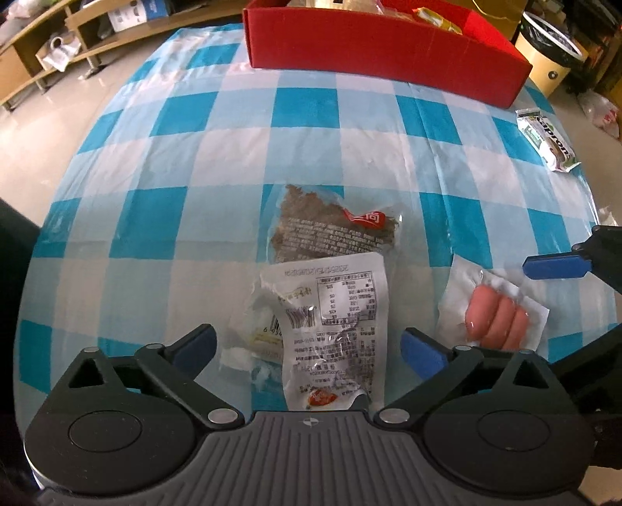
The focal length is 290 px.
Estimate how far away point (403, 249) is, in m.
0.18
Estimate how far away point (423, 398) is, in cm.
6.5
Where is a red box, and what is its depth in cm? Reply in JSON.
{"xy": [478, 64], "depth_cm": 19.6}
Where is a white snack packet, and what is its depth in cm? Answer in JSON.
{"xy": [467, 274], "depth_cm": 17.6}
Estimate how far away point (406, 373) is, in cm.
15.7
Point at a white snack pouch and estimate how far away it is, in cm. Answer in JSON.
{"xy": [329, 304], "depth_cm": 14.6}
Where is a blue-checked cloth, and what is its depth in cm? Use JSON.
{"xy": [152, 238], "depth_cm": 17.9}
